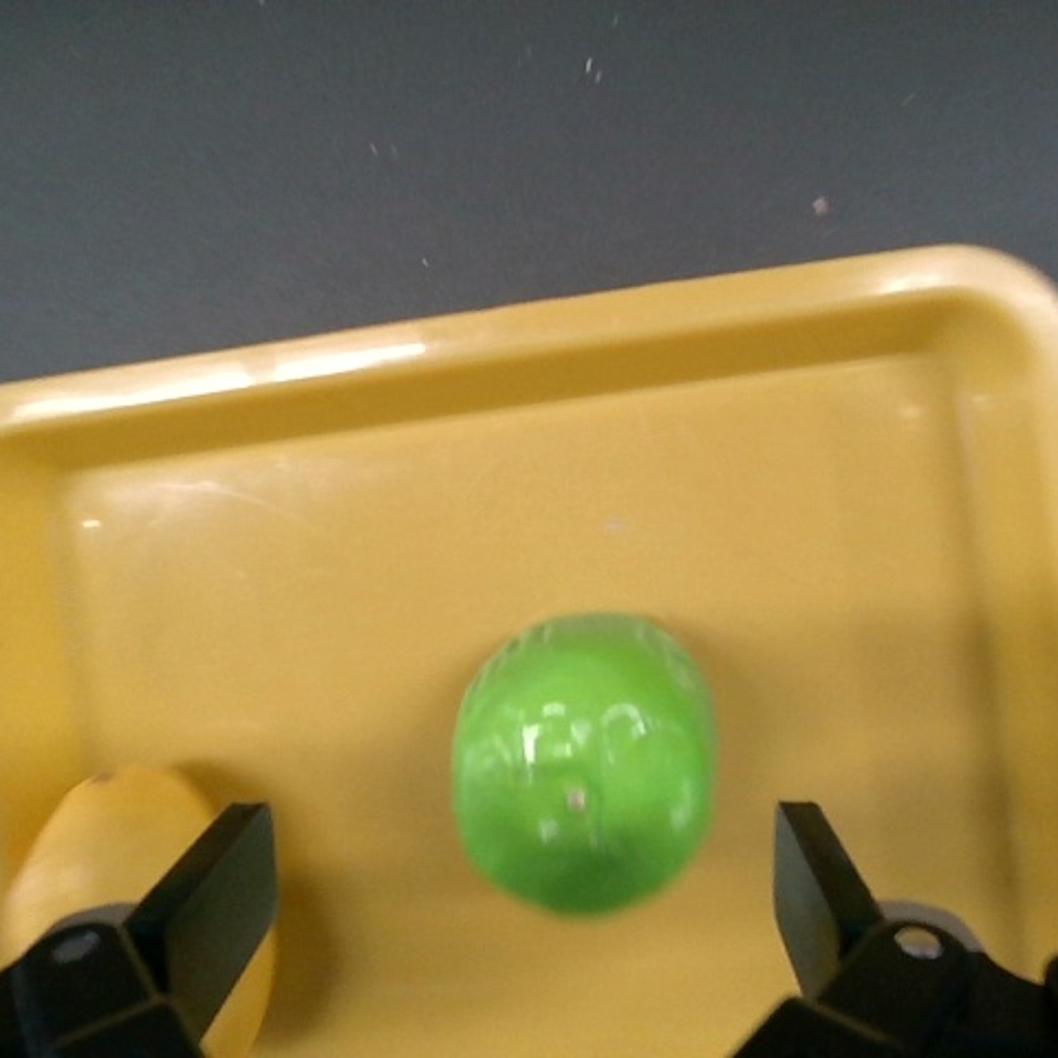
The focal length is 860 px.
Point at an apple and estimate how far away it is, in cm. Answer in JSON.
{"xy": [585, 759], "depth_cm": 19.8}
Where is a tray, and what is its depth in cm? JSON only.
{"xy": [512, 329], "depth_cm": 23.8}
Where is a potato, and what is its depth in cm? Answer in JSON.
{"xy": [104, 858], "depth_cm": 21.7}
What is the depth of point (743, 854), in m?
0.26
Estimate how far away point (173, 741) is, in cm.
27.0
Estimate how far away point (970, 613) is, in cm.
25.8
